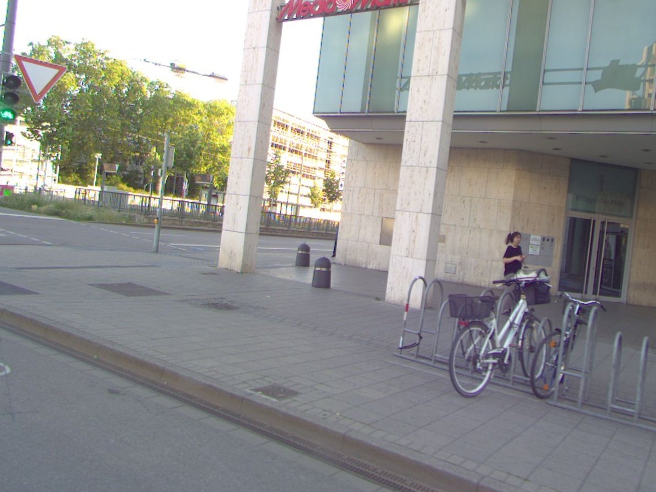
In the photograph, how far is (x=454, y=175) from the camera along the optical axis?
1699cm

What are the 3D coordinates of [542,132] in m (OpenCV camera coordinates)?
(5.39, -2.75, 13.16)

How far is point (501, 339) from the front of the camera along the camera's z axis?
5416 mm

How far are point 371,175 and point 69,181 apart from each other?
73707mm

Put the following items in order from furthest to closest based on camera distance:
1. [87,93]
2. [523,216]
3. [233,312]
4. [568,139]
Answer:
1. [87,93]
2. [523,216]
3. [568,139]
4. [233,312]

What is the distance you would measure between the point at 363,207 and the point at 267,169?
17.5 feet

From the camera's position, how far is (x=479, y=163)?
54.2 ft

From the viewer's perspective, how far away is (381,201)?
60.3 ft

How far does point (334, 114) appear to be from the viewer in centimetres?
1643

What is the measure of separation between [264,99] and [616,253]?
1434cm

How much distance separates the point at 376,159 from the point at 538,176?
5.45 metres

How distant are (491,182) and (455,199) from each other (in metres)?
1.27

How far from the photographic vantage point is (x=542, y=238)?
1607 cm

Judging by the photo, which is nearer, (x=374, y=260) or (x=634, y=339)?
(x=634, y=339)

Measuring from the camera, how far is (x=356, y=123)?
53.6 ft

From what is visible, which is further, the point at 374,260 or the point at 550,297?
the point at 374,260

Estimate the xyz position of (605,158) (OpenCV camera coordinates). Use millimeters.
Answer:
(8091, -2453, 15094)

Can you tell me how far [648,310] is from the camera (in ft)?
49.6

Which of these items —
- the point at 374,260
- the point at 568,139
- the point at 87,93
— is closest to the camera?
the point at 568,139

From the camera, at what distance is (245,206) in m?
13.9

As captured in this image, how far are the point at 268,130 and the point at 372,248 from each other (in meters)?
6.15

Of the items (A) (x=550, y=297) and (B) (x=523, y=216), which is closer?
(A) (x=550, y=297)

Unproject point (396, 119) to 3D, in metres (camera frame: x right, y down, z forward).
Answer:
(1.98, -3.52, 15.40)
